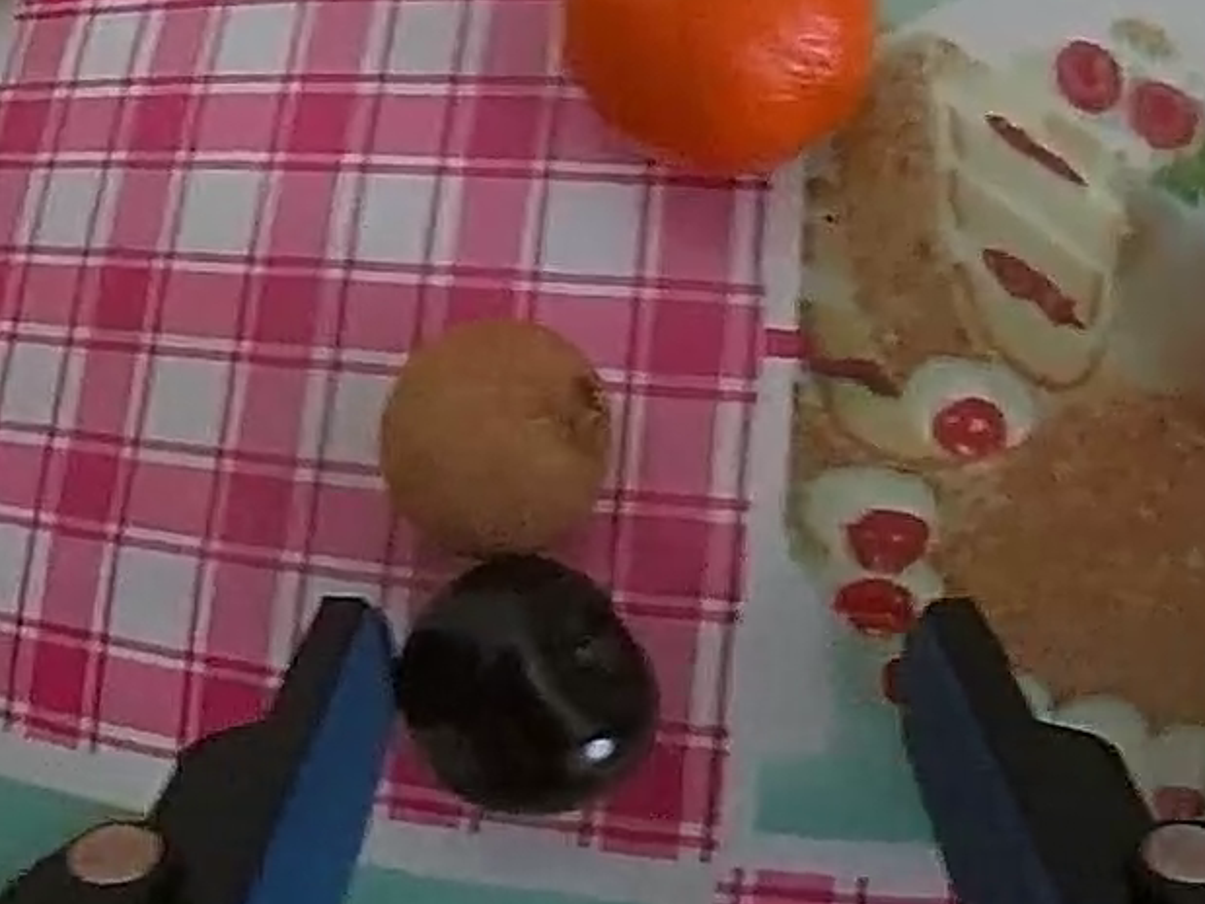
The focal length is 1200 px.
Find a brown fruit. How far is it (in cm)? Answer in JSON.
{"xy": [497, 419], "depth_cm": 12.5}
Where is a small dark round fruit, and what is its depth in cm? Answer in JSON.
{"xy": [518, 673], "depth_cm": 11.7}
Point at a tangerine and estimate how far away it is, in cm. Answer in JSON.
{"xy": [723, 4], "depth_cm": 12.6}
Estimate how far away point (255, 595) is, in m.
0.14
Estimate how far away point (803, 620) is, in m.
0.14
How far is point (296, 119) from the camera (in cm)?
16.2
